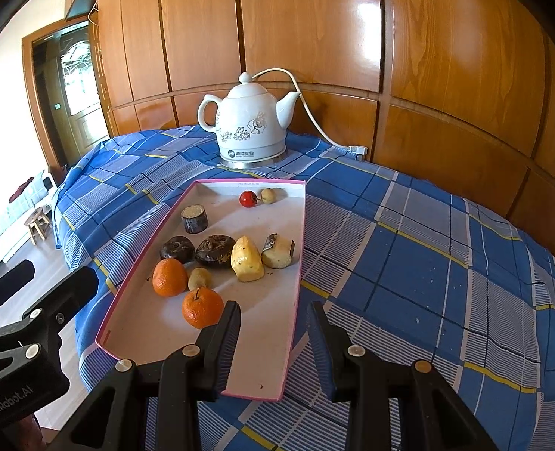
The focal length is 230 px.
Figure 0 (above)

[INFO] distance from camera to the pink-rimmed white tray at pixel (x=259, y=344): 18.6cm.
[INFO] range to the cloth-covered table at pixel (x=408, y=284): 23.8cm.
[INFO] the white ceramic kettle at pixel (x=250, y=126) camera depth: 40.6cm.
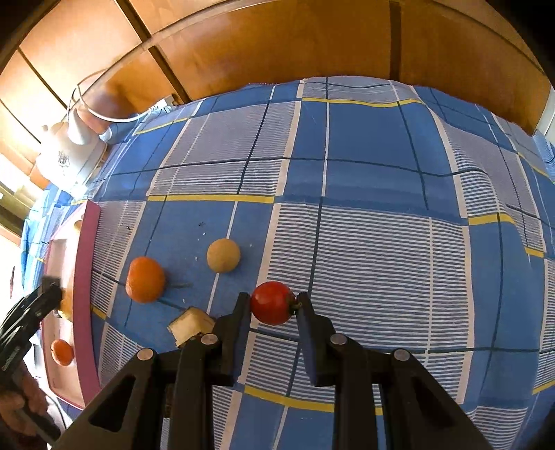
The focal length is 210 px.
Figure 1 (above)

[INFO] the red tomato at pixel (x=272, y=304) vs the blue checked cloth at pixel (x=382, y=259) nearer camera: The red tomato.
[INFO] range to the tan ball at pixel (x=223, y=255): 15.4cm.
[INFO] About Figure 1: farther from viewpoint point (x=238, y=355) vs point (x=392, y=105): Point (x=392, y=105).
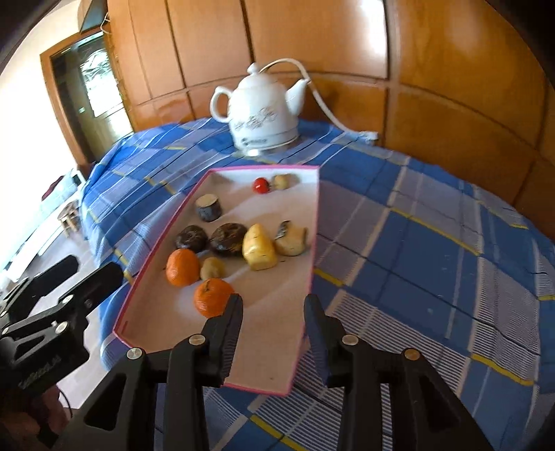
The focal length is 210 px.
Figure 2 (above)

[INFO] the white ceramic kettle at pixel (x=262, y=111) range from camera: 35.0cm.
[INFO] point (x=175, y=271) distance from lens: 20.3cm.
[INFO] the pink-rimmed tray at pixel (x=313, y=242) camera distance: 20.8cm.
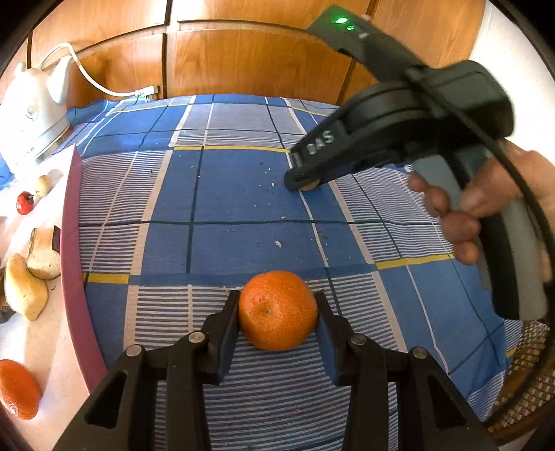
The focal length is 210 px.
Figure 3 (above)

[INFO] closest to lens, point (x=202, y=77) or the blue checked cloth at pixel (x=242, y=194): The blue checked cloth at pixel (x=242, y=194).
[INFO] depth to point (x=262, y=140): 23.8cm.
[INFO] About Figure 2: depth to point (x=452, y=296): 17.8cm.
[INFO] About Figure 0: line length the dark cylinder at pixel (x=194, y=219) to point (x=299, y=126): 41.1cm.
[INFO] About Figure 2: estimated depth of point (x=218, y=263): 21.5cm.
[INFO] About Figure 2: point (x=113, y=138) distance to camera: 281.7cm.
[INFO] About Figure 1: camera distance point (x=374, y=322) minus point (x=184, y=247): -6.2cm.
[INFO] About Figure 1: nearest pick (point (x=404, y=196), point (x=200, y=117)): Point (x=404, y=196).
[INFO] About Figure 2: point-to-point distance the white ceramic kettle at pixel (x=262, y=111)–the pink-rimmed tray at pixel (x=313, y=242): 29.3cm.
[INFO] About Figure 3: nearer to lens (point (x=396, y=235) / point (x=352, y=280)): Point (x=352, y=280).
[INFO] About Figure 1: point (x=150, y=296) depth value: 15.5cm.
